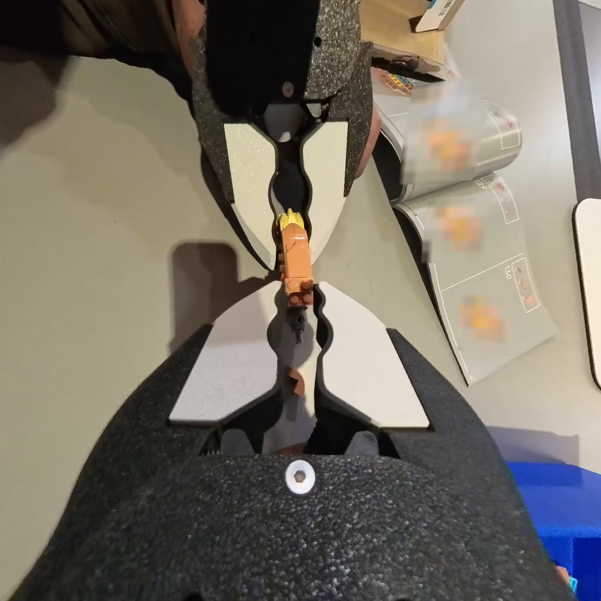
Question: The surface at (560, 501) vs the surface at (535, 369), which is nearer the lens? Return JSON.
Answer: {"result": "surface at (560, 501)"}

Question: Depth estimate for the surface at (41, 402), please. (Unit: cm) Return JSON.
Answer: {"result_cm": 16.7}

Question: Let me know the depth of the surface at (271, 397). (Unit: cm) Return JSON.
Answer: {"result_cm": 7.0}

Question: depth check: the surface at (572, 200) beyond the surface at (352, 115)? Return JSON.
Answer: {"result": true}

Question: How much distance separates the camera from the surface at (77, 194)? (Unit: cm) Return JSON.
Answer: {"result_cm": 18.4}

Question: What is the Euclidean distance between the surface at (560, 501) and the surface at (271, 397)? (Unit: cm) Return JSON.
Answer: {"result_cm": 22.1}

